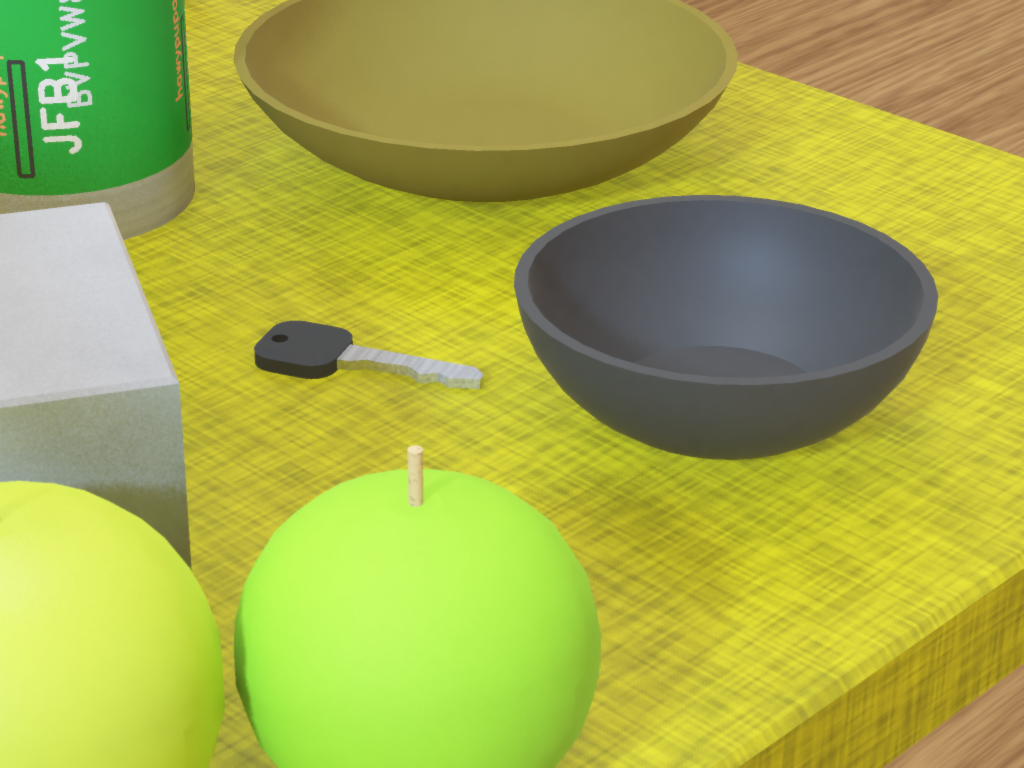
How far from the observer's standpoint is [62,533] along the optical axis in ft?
1.249

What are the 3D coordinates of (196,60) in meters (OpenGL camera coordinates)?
(-0.094, 0.096, -0.725)

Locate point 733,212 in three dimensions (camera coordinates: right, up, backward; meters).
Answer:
(0.051, 0.040, -0.565)

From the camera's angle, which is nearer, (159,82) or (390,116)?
(159,82)

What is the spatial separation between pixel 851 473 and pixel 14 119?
0.224 m

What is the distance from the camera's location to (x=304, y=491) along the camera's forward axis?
51.2cm

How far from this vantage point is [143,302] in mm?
452

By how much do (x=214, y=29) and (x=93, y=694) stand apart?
41.2cm

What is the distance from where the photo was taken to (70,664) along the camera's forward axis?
36.7cm

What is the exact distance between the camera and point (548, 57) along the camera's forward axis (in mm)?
701

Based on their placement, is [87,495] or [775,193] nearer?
[87,495]

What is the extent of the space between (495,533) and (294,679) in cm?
4.0

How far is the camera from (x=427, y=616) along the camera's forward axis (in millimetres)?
384

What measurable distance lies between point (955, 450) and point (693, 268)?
3.07 inches

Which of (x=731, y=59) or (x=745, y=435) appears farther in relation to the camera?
(x=731, y=59)

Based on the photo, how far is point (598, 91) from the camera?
68.8 centimetres

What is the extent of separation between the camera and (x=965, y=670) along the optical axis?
48.9 cm
